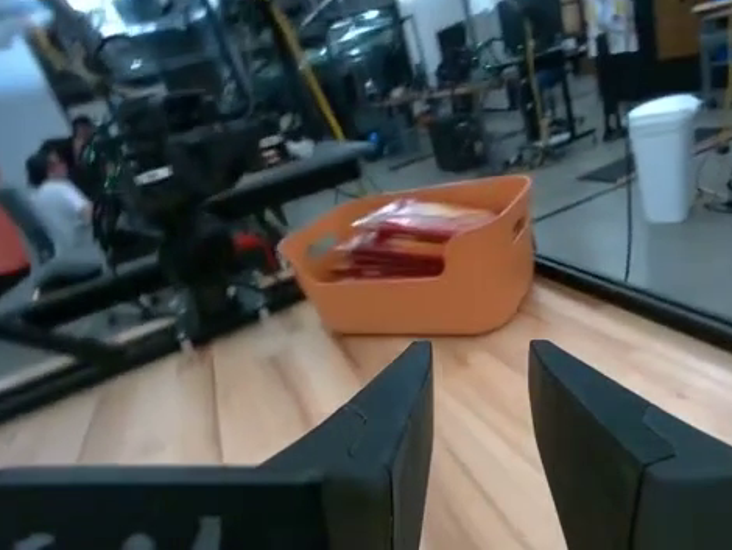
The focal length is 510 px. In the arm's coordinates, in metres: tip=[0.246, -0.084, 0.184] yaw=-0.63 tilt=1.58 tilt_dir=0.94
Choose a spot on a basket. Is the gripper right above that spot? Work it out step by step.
Basket: at (474, 293)
Going straight down, the gripper lands: below the picture
Gap right in the picture: about -0.009 m
Gap up in the picture: about 0.357 m
Picture right, in the arm's axes = (cos(yaw), sin(yaw)) = (cos(-0.63), sin(-0.63)) = (0.808, -0.589)
Picture up, in the arm's axes = (-sin(yaw), cos(yaw)) = (0.589, 0.808)
Move = gap right * picture right + gap up * picture up = -0.009 * (0.808, -0.589) + 0.357 * (0.589, 0.808) = (0.203, 0.294) m
Target = tip + move = (0.246, -0.084) + (0.203, 0.294) = (0.449, 0.210) m
Length of the move = sqrt(0.203^2 + 0.294^2) = 0.357 m
Lined up (within 0.02 m)? 0.357 >= 0.02, so no
